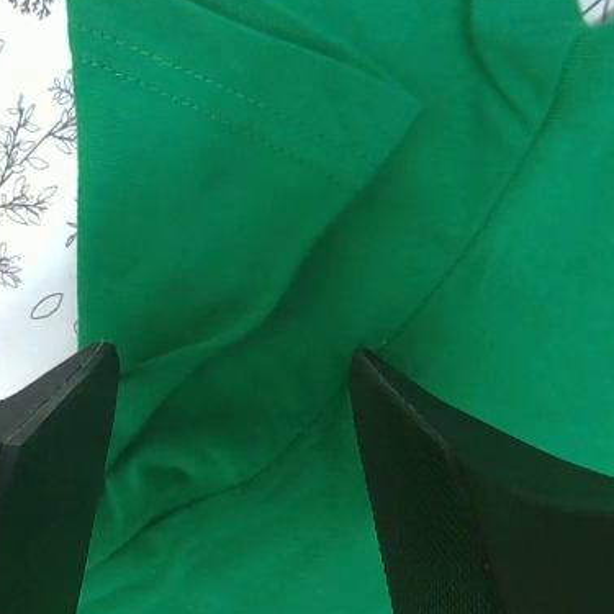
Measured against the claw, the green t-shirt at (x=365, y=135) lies right.
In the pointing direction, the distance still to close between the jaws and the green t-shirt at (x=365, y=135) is 2.8 centimetres.
